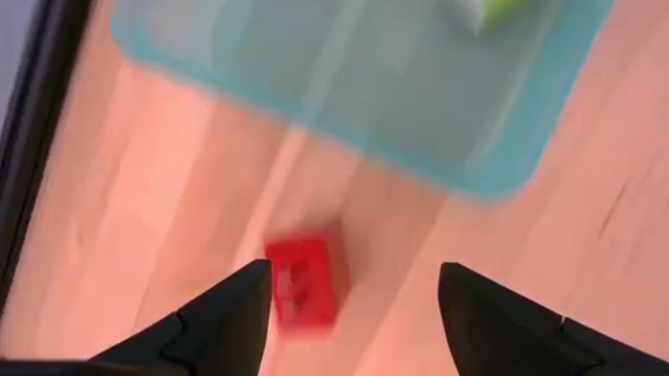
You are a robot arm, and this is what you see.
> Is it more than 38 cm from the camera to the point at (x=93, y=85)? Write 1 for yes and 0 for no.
0
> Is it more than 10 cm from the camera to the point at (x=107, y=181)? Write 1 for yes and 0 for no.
1
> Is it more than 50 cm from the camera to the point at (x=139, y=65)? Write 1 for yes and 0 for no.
0
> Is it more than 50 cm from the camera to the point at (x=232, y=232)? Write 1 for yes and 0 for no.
0
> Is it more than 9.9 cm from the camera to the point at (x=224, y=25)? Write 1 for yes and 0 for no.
1
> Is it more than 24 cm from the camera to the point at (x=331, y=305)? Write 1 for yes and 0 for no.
0
